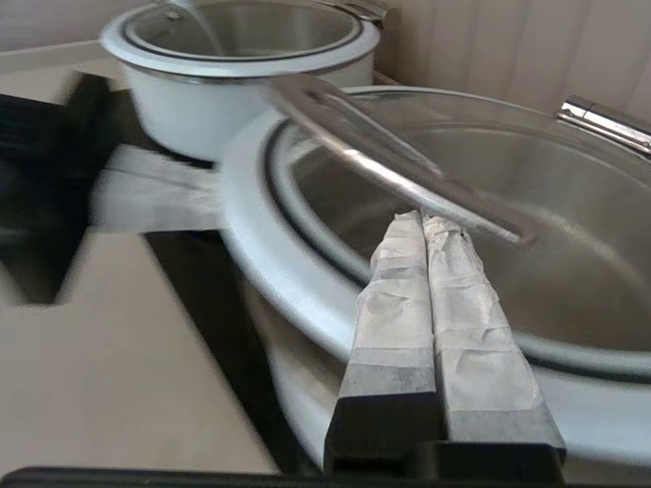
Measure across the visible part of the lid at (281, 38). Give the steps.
Real size ≈ 31.9 cm
Endpoints: (101, 38), (378, 38)
Size in the image = 378 - 101 = 277 px
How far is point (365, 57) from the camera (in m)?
0.518
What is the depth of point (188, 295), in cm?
38.6
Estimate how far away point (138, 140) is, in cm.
55.6
